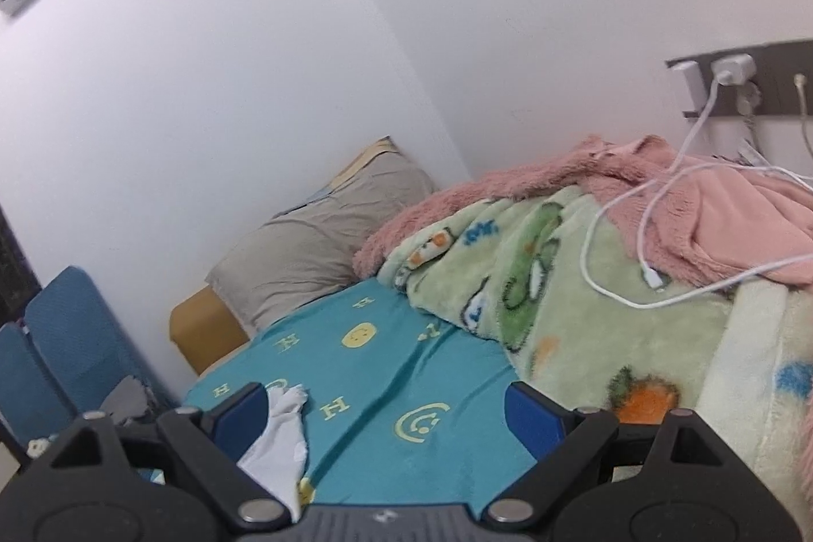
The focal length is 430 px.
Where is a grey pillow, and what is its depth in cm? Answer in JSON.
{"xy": [318, 251], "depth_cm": 112.2}
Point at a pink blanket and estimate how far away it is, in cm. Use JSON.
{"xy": [725, 206], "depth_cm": 25.7}
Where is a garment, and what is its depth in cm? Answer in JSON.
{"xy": [280, 436], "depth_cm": 58.1}
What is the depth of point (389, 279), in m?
0.842
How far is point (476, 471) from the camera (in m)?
0.396
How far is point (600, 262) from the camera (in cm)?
34.4
